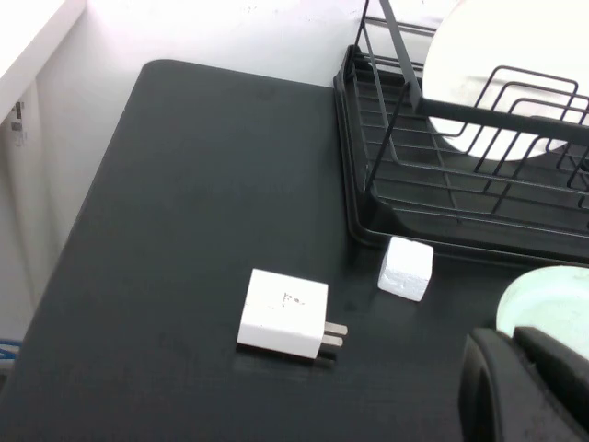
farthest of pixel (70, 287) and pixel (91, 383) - Pixel (70, 287).
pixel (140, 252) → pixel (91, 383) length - 0.114 m.
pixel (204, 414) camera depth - 0.330 m.
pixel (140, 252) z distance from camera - 0.421 m.
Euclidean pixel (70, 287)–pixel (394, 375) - 0.229 m.
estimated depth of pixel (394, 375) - 0.375 m.
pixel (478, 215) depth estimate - 0.498 m.
